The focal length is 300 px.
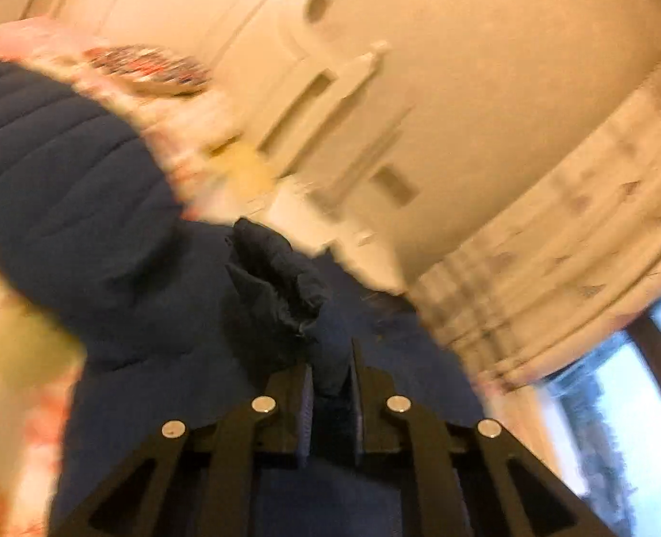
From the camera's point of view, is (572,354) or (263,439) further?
(572,354)

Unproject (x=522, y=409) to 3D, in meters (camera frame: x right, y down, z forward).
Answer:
(0.485, 0.354, 0.562)

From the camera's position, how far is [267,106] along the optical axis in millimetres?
843

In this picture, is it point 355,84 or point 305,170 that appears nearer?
point 355,84

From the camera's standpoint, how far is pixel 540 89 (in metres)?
0.74

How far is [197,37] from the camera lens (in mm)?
683

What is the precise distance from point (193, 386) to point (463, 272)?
0.92 meters

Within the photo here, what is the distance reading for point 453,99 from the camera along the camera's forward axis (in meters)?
0.83

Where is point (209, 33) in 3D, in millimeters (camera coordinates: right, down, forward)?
(-401, -781, 679)

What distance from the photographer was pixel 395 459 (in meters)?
0.06

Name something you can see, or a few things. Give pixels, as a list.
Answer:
- jacket (45, 161)

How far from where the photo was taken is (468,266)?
898 millimetres

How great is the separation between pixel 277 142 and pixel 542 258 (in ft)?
3.16

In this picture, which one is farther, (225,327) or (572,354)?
(572,354)

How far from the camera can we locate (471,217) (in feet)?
3.56

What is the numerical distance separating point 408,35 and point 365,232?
72.4 centimetres

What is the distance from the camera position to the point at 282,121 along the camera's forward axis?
34.56 inches

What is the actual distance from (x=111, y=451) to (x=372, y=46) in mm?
1053
